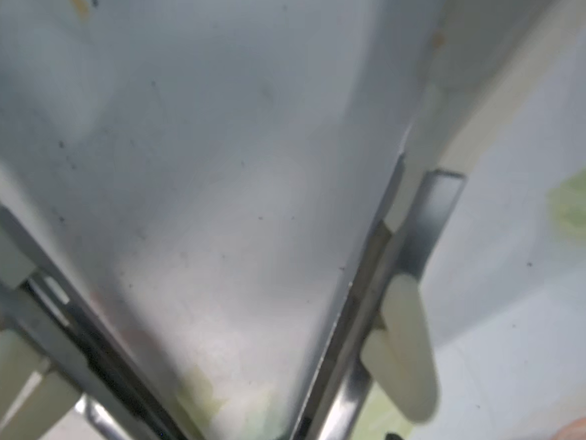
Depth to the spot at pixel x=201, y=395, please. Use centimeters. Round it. 10 centimeters
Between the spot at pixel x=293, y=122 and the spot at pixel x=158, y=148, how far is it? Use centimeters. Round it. 3 centimeters
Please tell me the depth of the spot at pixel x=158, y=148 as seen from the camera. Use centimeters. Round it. 7 centimeters
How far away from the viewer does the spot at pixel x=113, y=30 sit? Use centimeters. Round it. 7 centimeters
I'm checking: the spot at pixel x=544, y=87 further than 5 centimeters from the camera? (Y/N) Y
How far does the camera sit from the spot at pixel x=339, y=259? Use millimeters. 90 millimeters
